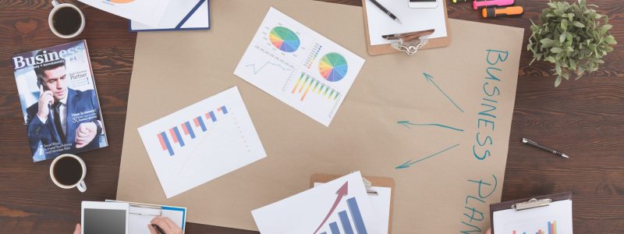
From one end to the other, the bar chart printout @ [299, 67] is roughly 29cm.
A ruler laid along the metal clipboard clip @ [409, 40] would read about 14cm.
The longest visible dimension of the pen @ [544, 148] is 14cm.
